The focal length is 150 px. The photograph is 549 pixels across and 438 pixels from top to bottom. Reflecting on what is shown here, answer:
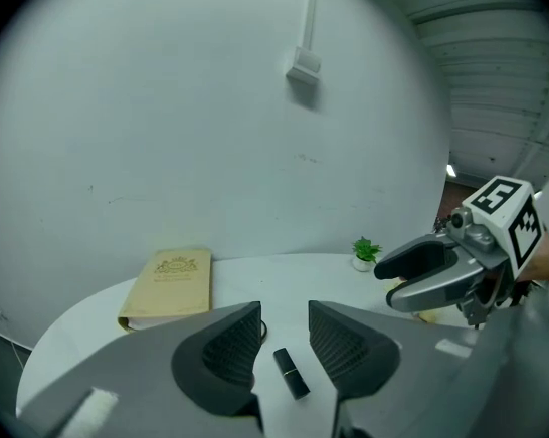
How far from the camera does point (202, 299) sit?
22.6cm

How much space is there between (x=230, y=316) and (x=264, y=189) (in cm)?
37.1

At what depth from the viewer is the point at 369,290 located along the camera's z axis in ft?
1.11

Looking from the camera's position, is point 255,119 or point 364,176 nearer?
point 255,119

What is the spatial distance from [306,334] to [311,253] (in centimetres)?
32.6

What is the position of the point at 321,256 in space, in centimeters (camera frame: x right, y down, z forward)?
(16.6, 13.4, 51.2)

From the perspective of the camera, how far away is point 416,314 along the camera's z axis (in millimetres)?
230

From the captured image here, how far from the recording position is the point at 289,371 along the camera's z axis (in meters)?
0.14

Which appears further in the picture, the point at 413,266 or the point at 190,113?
the point at 190,113

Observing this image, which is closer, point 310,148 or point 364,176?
point 310,148

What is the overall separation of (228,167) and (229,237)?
19.1 cm

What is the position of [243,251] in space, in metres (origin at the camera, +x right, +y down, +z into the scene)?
(-0.094, 0.099, 0.452)

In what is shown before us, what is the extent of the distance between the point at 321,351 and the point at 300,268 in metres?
0.36

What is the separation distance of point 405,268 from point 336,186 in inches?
15.91

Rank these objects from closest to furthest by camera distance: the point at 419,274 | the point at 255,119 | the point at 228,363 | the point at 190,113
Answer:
the point at 228,363
the point at 419,274
the point at 190,113
the point at 255,119

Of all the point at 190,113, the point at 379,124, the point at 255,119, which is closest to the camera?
the point at 190,113

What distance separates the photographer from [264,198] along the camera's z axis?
1.409 ft

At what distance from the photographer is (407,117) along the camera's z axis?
564 millimetres

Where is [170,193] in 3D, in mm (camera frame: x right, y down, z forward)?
(-255, -66, 336)

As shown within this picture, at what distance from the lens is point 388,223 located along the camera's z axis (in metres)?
0.73

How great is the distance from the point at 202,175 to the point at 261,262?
0.960 feet

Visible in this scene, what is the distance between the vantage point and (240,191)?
40.0 cm

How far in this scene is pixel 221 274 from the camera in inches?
14.57
